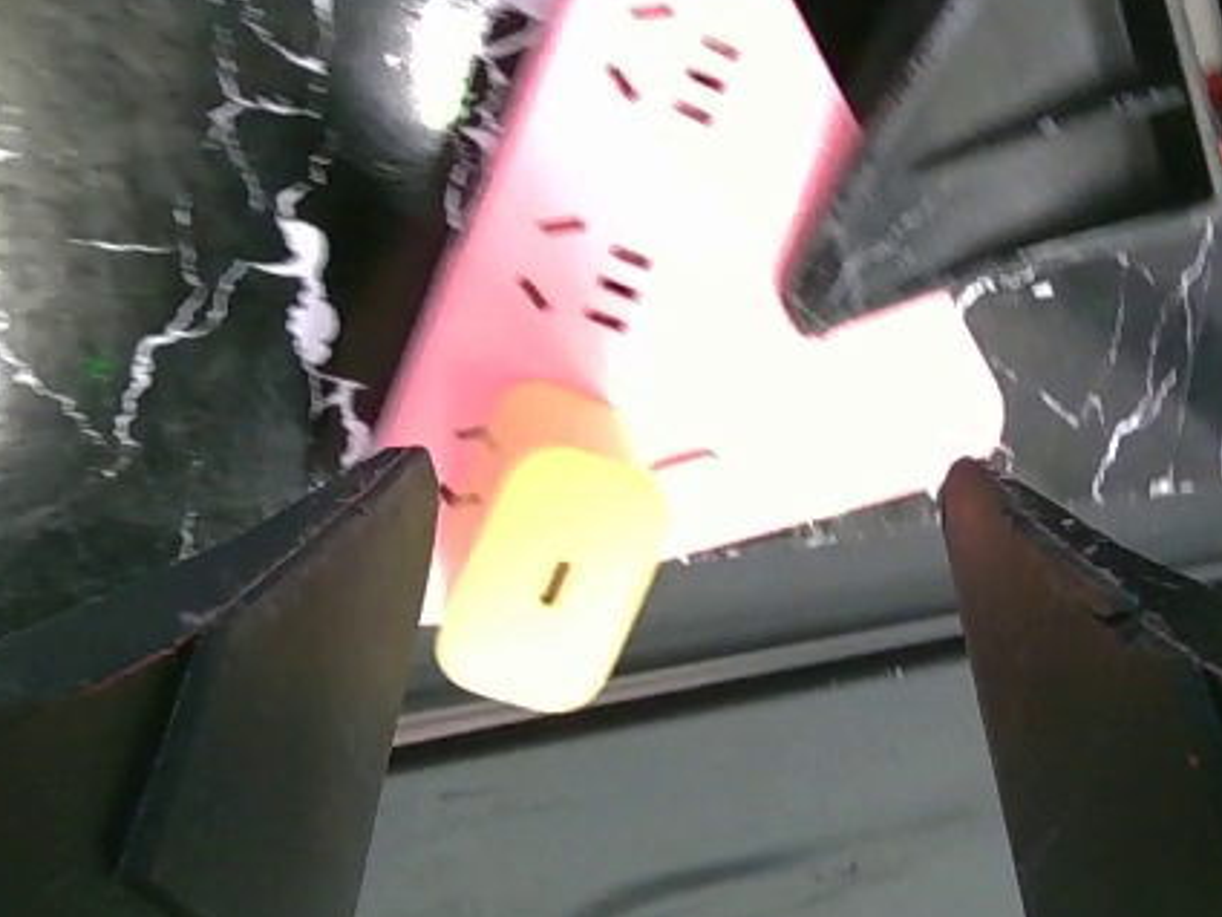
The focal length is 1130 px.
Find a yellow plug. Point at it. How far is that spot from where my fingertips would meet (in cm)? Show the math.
Where the fingertips would meet: at (690, 488), depth ≈ 14.9 cm
Yellow plug: at (549, 589), depth ≈ 17.4 cm
Forward = object depth − fingertip depth = 17.4 − 14.9 = 2.5 cm
Right of the fingertips ≈ -2.2 cm
Down from the fingertips ≈ 1.9 cm
Straight-line distance = √(forward² + right² + down²) = √(2.5² + (-2.2)² + 1.9²) = 3.8 cm
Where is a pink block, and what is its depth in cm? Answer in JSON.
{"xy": [678, 136], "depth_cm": 20.8}
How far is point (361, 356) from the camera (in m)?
0.23
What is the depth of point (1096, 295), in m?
0.31
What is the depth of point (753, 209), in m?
0.21
